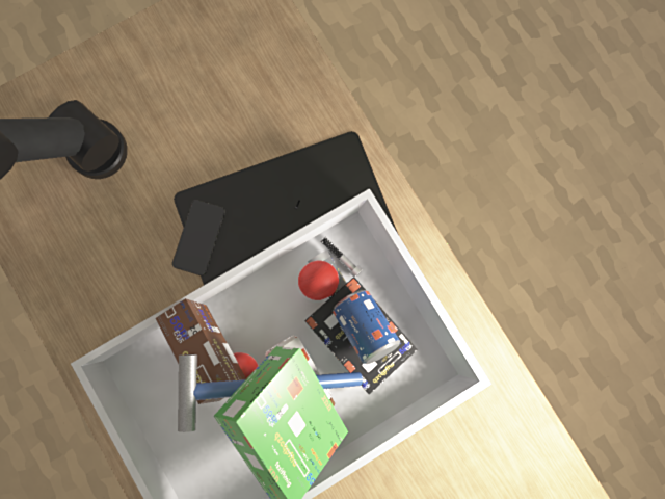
The box near (x=200, y=339) has a depth from the camera of 87.4cm.
The can near (x=366, y=326) has a depth from the camera of 91.4cm.
The phone near (x=198, y=237) has a depth from the camera of 105.1cm.
Point (x=439, y=220) has a depth from the camera of 199.6cm.
